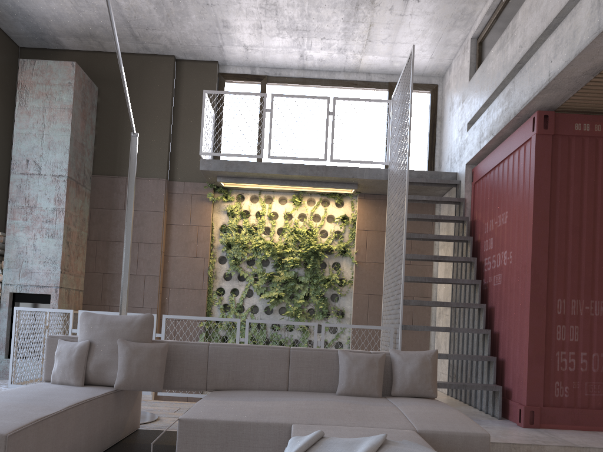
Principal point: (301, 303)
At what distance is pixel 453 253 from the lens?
7.27 metres

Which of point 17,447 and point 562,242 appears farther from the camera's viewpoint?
point 562,242

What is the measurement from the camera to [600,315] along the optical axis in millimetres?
5024

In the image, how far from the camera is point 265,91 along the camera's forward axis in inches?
330

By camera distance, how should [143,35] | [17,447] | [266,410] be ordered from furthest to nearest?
1. [143,35]
2. [266,410]
3. [17,447]

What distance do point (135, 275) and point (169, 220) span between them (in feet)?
3.32

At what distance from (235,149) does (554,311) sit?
5500mm

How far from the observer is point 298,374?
3922 millimetres

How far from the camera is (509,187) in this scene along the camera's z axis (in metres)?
5.70

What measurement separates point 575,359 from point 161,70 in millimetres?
7166

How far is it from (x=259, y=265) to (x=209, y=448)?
559cm

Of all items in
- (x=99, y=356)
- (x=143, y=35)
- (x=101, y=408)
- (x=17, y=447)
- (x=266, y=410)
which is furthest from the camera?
(x=143, y=35)

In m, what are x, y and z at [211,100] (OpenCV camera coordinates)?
(-1.44, -3.25, 8.25)

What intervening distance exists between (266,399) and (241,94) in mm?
5376

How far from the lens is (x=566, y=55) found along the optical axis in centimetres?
432

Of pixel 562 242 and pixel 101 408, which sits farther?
pixel 562 242

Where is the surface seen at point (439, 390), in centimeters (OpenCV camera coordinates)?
(205, 129, 768)

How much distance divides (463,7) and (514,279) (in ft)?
12.2

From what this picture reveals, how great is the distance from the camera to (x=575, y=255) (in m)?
5.05

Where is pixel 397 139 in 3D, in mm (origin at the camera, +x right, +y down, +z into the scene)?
(1235, -2112, 6624)

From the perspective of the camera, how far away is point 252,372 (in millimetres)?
3921

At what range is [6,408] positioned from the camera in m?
2.72
